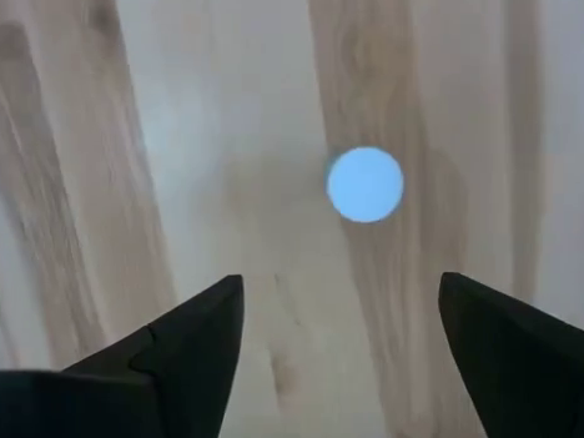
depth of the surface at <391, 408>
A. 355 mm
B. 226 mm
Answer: B
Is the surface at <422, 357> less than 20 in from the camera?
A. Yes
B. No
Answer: A
